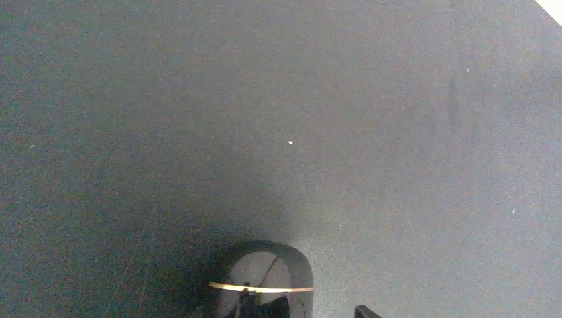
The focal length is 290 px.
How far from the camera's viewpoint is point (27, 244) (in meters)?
0.077

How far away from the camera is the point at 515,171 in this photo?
23.9cm

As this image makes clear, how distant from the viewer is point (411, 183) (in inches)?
6.49

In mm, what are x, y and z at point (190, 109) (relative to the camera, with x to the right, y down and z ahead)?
(-32, -18, 100)

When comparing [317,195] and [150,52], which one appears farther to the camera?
[317,195]

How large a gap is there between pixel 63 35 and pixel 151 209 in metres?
0.057

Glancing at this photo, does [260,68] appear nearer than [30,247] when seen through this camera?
No

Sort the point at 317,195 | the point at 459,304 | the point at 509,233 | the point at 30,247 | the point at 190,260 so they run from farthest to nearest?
the point at 509,233
the point at 459,304
the point at 317,195
the point at 190,260
the point at 30,247

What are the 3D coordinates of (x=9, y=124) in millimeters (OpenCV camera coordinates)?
(-72, -10, 75)

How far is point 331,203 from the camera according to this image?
0.133 m

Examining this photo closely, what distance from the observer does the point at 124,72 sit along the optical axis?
3.52 inches

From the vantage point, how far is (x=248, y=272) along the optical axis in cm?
9.8

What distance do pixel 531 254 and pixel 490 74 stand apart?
0.551ft

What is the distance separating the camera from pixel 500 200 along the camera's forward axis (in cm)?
22.4

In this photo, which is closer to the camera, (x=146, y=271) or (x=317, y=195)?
(x=146, y=271)

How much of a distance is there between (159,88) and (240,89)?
29 mm

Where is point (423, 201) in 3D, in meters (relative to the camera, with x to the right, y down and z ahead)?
(0.083, 0.024, 0.170)

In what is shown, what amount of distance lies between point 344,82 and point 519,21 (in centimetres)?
22.2

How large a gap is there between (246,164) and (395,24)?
0.120 m

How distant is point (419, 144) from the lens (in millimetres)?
169

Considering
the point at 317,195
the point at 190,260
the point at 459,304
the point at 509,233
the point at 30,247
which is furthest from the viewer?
the point at 509,233

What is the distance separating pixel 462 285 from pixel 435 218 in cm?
5.9

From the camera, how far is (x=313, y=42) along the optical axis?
12.9cm
